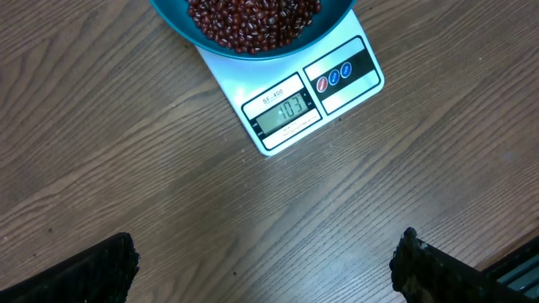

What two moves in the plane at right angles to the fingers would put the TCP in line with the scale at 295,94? right: 2.6 cm and up: 0.1 cm
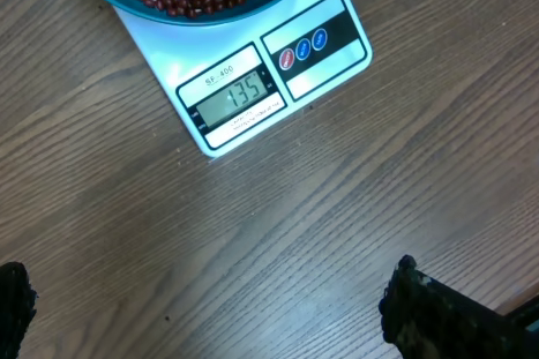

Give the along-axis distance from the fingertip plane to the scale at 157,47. 20.6 cm
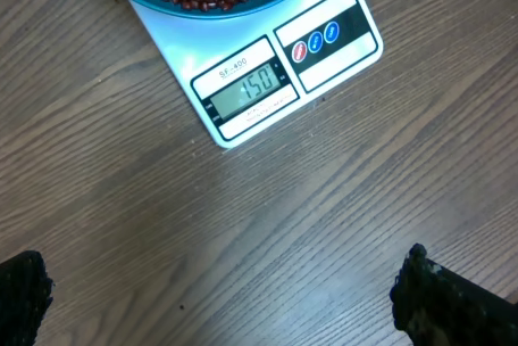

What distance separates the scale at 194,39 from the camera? 27.2 cm
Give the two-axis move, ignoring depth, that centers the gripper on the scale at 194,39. left: 2.5 cm and up: 2.0 cm
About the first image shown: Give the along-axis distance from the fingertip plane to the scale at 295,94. 20.8 cm
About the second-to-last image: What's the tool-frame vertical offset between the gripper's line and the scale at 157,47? up: 2.1 cm
